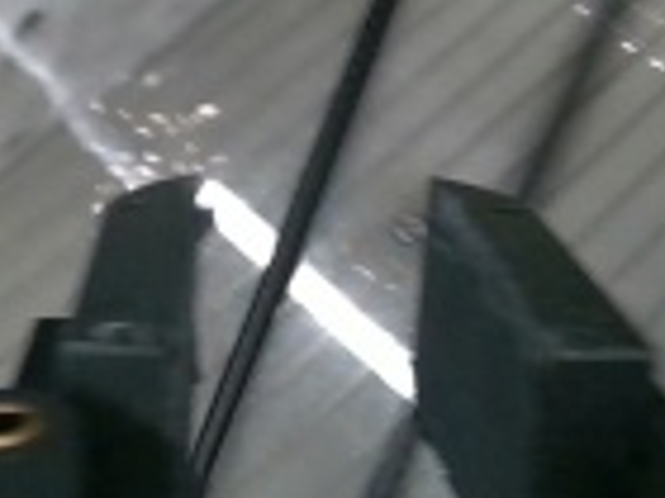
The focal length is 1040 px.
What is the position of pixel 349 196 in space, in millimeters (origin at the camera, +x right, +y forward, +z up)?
(3, 223, 11)

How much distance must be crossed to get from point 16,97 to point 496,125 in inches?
4.12

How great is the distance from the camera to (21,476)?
63 mm

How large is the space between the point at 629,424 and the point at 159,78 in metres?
0.179

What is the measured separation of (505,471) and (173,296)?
2.8cm

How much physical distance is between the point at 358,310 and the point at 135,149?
2.43 inches

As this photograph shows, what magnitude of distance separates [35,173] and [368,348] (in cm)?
8.3

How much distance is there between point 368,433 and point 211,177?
0.065 metres

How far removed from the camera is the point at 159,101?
23.2 cm

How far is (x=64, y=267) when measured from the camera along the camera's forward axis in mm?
215

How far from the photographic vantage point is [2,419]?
2.70 inches

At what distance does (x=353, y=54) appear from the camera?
23.9 centimetres

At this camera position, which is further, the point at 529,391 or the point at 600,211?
the point at 600,211

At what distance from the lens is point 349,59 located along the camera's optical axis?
238 mm

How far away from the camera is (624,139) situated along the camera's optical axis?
0.231 meters

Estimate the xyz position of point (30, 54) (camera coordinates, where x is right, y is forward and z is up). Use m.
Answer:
(-0.063, 0.208, 0.041)

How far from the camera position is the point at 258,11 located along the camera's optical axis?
0.243m

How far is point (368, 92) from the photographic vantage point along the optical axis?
9.25 inches

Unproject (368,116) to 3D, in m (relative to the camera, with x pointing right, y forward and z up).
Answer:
(0.007, 0.232, 0.030)

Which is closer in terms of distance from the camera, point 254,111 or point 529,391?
point 529,391
